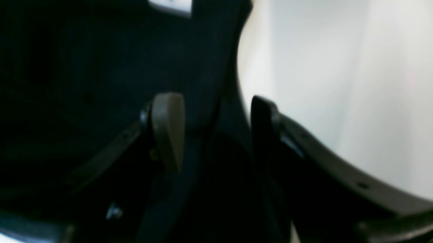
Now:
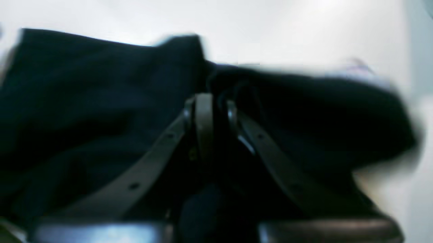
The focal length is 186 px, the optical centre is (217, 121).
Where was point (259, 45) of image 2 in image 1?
out of view
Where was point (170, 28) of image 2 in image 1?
out of view
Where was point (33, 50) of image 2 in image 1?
out of view
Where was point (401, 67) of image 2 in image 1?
out of view
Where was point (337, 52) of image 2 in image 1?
out of view
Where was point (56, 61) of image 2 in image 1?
out of view
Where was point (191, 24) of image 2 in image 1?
out of view
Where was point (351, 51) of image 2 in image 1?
out of view
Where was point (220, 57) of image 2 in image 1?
out of view
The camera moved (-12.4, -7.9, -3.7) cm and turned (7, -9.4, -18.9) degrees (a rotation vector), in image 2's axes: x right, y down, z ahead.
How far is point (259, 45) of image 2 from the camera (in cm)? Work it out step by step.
In image 1: out of view, so can't triangulate
Estimated depth: about 23.6 cm
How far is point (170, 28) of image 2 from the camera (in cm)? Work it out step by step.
In image 1: out of view, so can't triangulate
Estimated depth: about 23.3 cm
